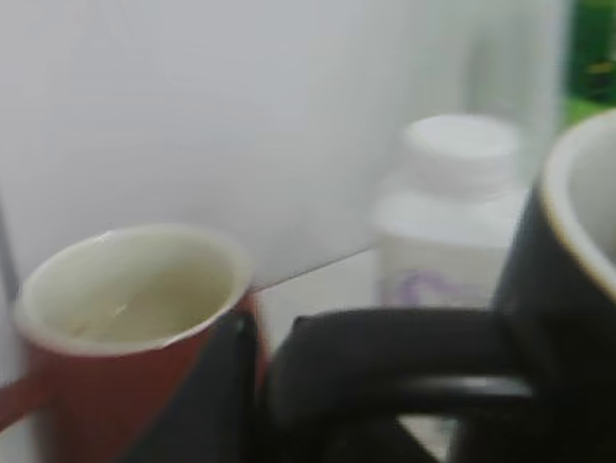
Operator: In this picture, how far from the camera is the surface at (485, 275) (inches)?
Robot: Around 9.8 in
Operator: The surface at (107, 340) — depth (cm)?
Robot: Around 27.5 cm
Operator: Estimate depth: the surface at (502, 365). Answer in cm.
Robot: Around 7.9 cm
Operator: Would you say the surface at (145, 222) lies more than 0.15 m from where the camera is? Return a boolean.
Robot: True
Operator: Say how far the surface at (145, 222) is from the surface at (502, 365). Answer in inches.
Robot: Around 10.9 in
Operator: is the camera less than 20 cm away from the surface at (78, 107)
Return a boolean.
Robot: False
